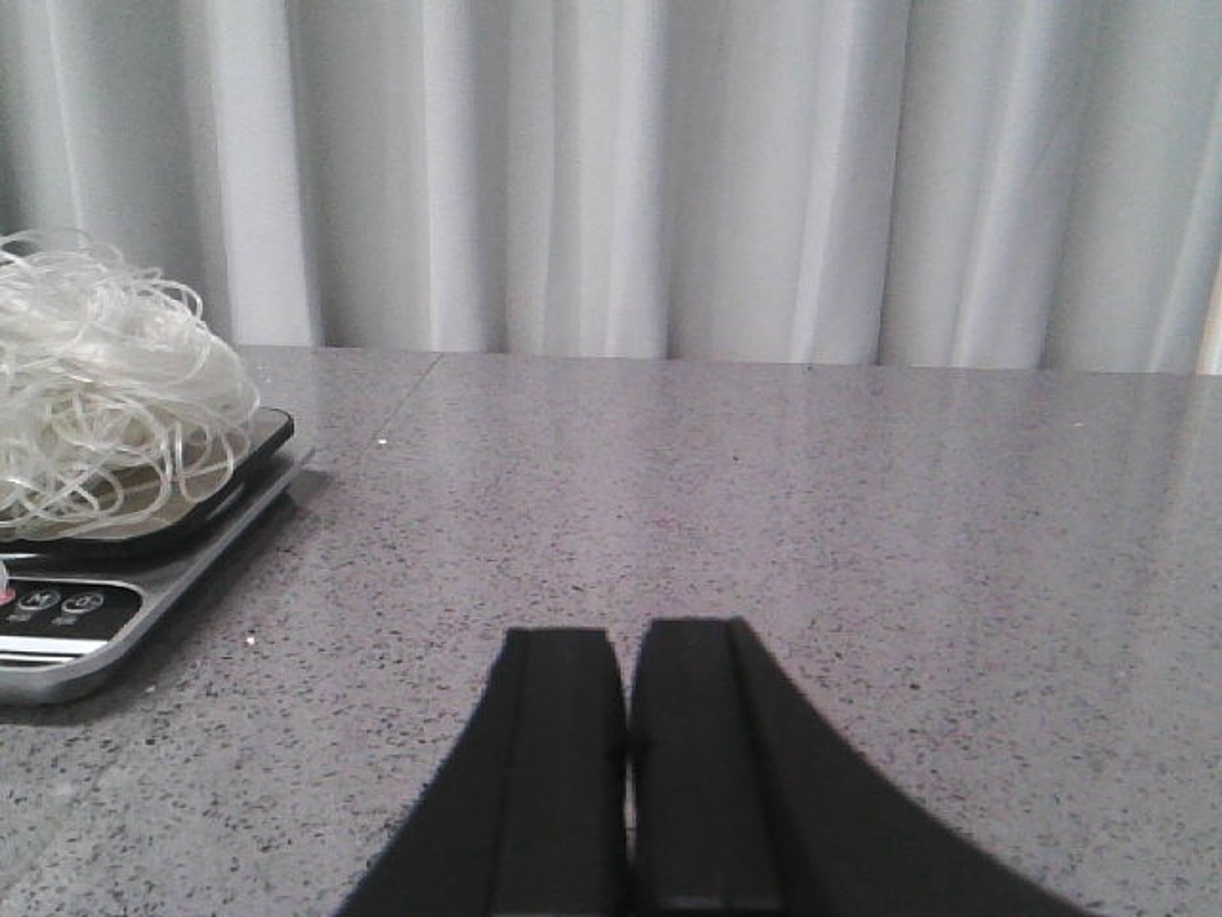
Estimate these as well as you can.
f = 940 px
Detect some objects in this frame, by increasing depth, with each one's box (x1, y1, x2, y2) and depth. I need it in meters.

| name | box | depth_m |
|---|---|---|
| gray kitchen scale | [0, 409, 309, 703] | 0.307 |
| white noodle pile | [0, 231, 258, 543] | 0.347 |
| black tray | [0, 407, 294, 560] | 0.432 |
| white curtain | [0, 0, 1222, 371] | 0.689 |

